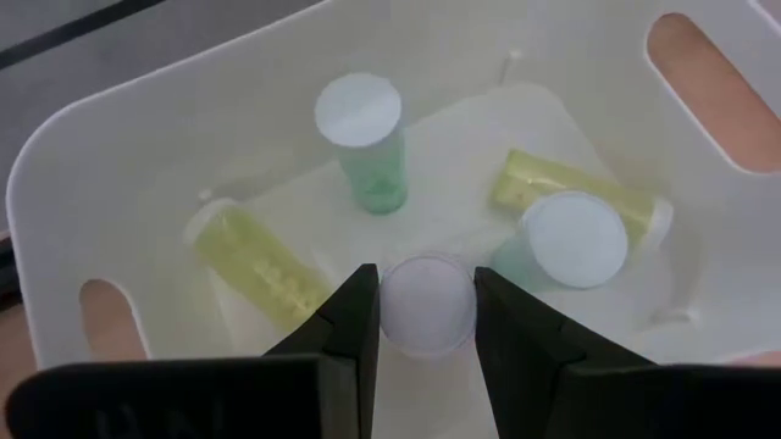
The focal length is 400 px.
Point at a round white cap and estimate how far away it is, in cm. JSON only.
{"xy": [425, 309], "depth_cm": 10.0}
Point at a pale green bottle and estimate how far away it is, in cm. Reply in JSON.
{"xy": [365, 139], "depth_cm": 11.3}
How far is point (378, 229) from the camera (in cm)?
17.3
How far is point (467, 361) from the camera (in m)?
0.16
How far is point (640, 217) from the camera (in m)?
0.17
